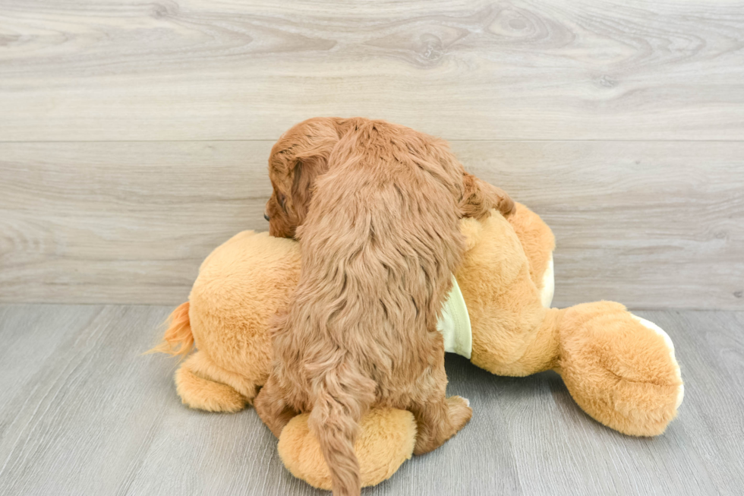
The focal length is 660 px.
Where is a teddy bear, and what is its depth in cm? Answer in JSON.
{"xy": [471, 329], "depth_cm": 71.6}
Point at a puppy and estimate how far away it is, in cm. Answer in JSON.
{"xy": [367, 279], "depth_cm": 59.1}
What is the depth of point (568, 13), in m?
0.79
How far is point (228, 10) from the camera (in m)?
0.80
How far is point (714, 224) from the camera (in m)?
0.89
